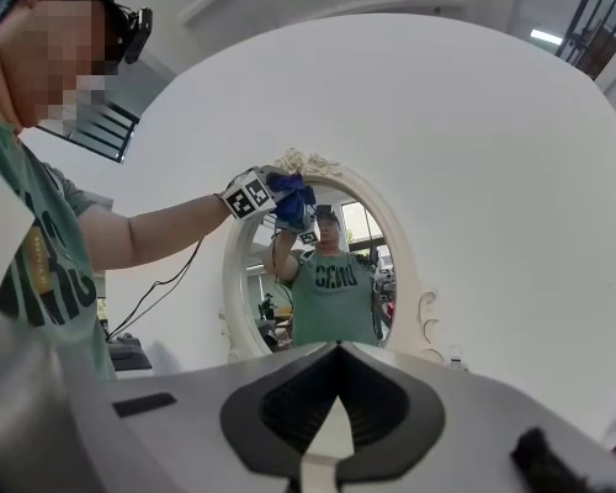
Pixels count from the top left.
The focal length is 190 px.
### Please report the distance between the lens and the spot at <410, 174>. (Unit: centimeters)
38.1 centimeters

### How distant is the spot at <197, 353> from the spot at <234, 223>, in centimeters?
47.1 centimeters

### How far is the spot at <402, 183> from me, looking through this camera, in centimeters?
38.6 centimeters

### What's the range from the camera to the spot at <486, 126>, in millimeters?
320 millimeters

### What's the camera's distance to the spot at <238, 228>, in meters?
0.552 meters

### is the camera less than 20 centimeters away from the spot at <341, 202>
no

